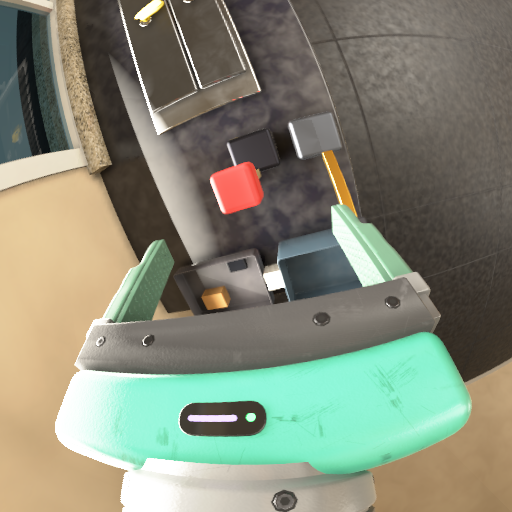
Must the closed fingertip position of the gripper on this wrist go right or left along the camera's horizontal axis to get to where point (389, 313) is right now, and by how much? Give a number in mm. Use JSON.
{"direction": "right", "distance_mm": 40}

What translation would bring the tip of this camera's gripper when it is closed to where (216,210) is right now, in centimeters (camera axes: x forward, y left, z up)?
(47.1, 10.0, 10.8)

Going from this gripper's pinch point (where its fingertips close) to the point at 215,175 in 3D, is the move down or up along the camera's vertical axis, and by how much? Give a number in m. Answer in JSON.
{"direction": "up", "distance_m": 0.079}

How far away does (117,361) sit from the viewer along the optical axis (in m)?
0.058

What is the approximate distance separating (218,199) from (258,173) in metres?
0.155

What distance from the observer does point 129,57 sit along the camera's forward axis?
0.442 m

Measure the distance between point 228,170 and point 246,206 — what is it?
0.047 m

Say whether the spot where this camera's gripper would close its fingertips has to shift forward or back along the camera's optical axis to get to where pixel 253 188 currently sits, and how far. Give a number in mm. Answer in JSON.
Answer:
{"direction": "forward", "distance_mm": 110}

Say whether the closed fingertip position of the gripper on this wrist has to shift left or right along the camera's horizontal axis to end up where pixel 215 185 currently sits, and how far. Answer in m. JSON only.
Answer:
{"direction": "left", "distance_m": 0.042}

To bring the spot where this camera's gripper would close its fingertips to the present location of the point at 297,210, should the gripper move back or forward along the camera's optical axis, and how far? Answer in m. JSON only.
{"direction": "forward", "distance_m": 0.444}

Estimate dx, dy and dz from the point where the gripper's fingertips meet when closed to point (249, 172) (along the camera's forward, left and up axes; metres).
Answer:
(0.103, 0.002, 0.080)

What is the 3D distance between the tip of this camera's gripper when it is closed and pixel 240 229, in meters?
0.491

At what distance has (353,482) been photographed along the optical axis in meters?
0.027

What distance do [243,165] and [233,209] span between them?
5.3 centimetres

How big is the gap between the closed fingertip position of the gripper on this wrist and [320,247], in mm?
400

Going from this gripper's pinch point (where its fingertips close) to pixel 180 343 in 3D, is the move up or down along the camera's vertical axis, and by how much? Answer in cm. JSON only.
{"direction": "down", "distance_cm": 3.8}

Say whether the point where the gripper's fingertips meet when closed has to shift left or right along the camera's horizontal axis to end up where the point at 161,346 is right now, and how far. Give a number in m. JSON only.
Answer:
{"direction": "left", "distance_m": 0.022}

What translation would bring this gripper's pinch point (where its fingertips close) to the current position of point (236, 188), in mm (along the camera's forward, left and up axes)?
(111, 17, 63)

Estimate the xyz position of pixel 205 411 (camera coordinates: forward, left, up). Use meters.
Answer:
(0.042, 0.011, -0.033)

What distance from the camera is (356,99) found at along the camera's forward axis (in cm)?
113.2
